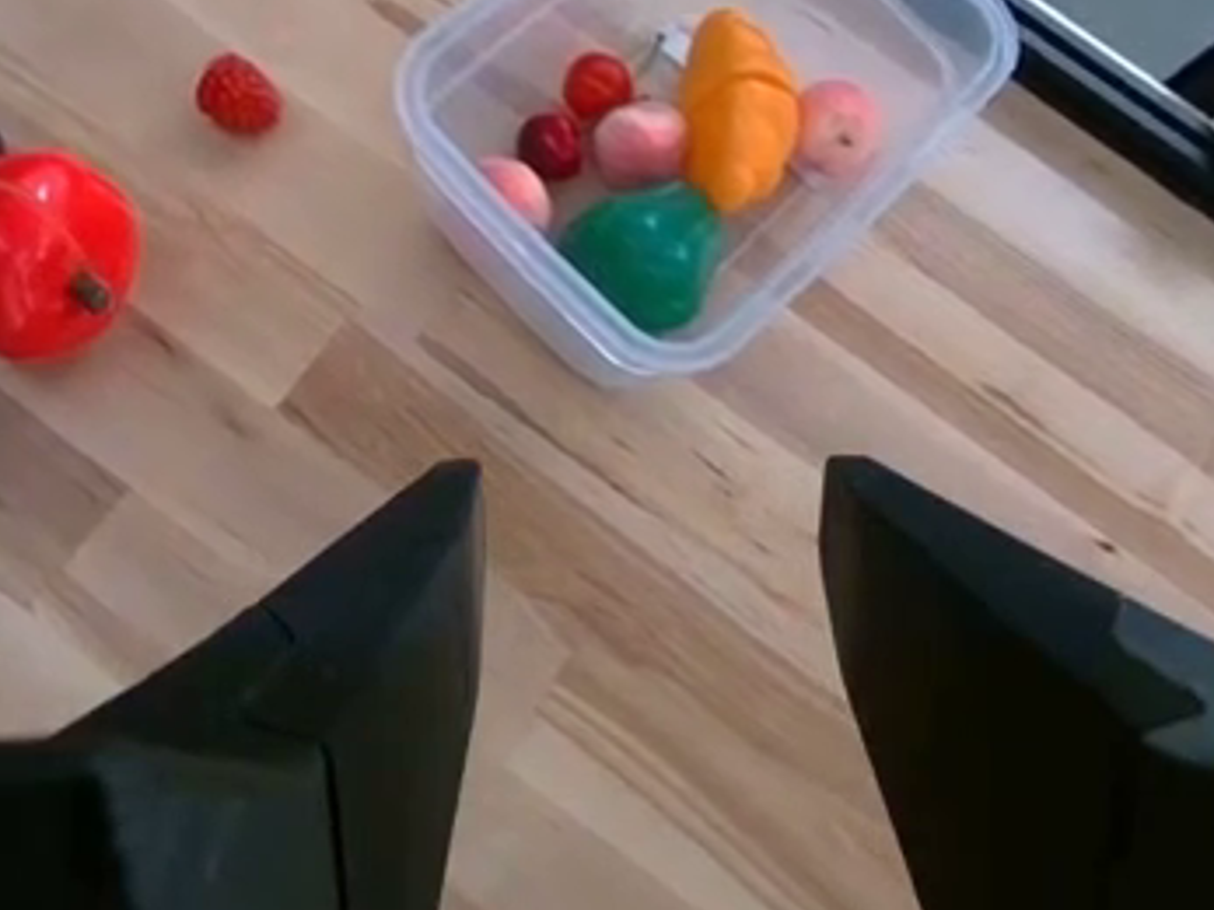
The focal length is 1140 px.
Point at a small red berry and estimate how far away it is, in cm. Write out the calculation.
Pixel: (239, 99)
Edges: (206, 66), (268, 128)
Size in pixels = sqrt((268 - 206)^2 + (128 - 66)^2) = 88 px
Real size: about 2.7 cm
Depth = focal length * real size / size in pixels = 1140 * 2.7 / 88 = 35.0 cm
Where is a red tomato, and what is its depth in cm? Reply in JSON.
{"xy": [22, 239], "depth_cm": 30.6}
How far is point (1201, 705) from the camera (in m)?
0.06
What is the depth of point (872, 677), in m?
0.09
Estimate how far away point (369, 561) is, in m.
0.08
